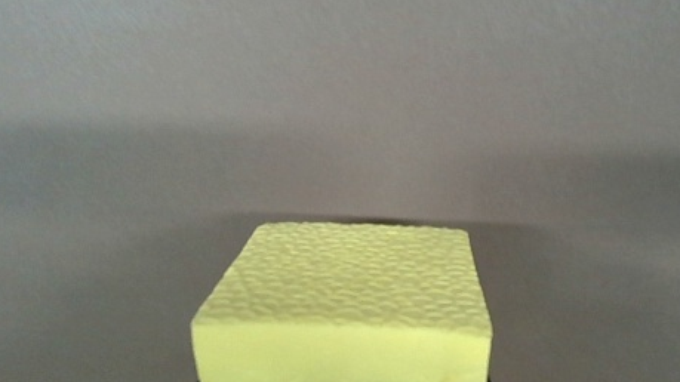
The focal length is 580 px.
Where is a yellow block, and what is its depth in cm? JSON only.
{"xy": [341, 335], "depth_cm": 11.2}
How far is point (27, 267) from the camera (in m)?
0.212
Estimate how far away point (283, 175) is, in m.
0.203
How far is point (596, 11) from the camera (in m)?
0.190
